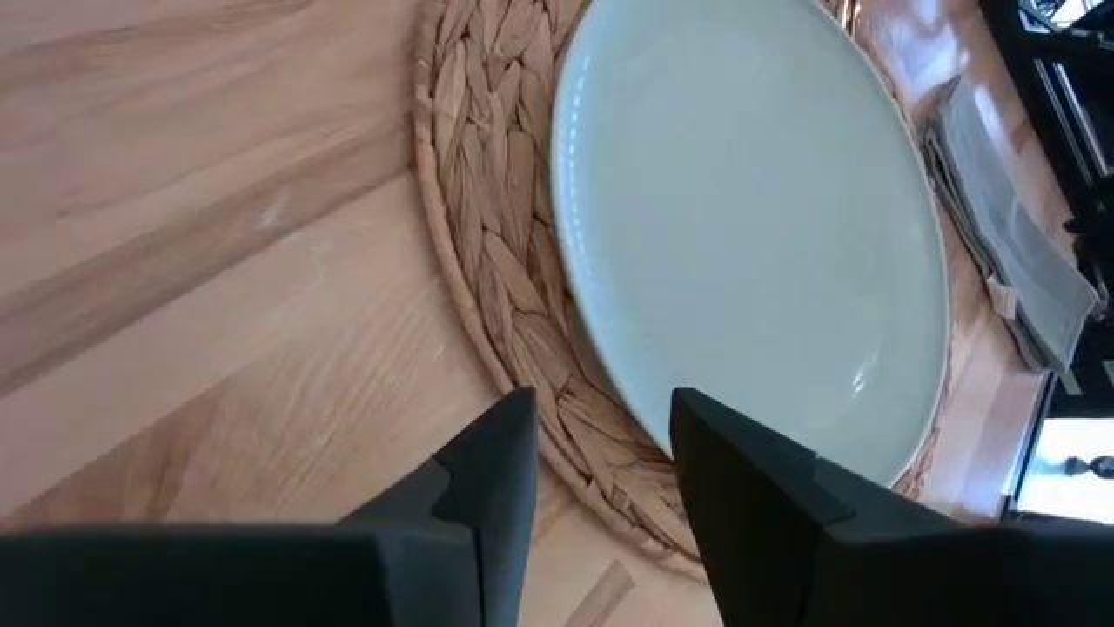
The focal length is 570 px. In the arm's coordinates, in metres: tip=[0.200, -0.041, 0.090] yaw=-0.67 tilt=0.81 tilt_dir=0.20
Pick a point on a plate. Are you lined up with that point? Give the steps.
Plate: pixel (749, 227)
Where the gripper would land, going straight down: (433, 434)
Offset right in the image ≈ 0.142 m
Offset up in the image ≈ 0.097 m
Image right, in the arm's axes = (cos(yaw), sin(yaw)) = (cos(-0.67), sin(-0.67)) = (0.784, -0.621)
Image up, in the arm's axes = (-sin(yaw), cos(yaw)) = (0.621, 0.784)
Move = offset right × image right + offset up × image up = 0.142 × (0.784, -0.621) + 0.097 × (0.621, 0.784) = (0.172, -0.012) m
Target = tip + move = (0.200, -0.041) + (0.172, -0.012) = (0.372, -0.053) m
Length of the move = √(0.172² + (-0.012)²) = 0.172 m
Lined up (within 0.02 m)? 0.172 ≥ 0.02, so no
